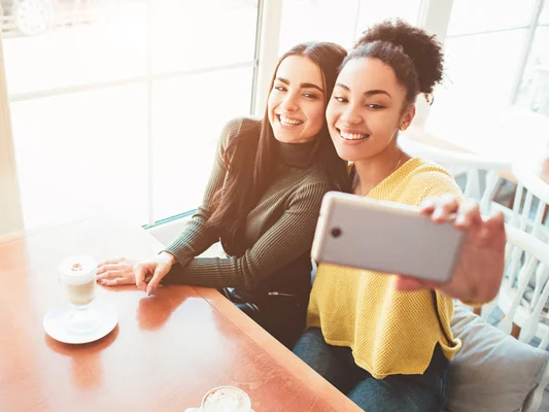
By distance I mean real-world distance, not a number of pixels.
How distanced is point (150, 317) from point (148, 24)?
0.93m

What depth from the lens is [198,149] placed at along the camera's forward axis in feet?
6.63

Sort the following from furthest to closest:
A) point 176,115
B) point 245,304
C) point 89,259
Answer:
point 176,115 → point 245,304 → point 89,259

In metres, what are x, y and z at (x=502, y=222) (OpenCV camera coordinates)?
(0.31, 0.02, 0.71)

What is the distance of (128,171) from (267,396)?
1133 millimetres

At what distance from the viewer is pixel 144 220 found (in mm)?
1900

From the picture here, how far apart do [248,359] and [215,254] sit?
1167 mm

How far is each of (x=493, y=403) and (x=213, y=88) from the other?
1.30 meters

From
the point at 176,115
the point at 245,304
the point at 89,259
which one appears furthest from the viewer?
the point at 176,115

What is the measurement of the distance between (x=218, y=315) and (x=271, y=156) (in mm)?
446

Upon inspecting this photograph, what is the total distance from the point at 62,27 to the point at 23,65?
0.14 metres

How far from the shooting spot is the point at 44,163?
5.22 feet

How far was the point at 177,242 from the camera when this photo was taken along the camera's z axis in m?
1.30

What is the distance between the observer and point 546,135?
246 centimetres

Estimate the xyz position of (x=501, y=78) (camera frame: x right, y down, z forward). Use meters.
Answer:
(1.34, -0.75, 3.11)

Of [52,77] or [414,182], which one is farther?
[52,77]

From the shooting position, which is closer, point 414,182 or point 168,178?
point 414,182

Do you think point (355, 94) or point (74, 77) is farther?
point (74, 77)

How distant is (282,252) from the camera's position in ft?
3.98

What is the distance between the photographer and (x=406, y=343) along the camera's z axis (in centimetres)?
108

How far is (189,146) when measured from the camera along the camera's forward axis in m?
1.96

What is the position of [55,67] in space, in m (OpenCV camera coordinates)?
(-0.60, -0.38, 1.45)

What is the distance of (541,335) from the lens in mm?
1649
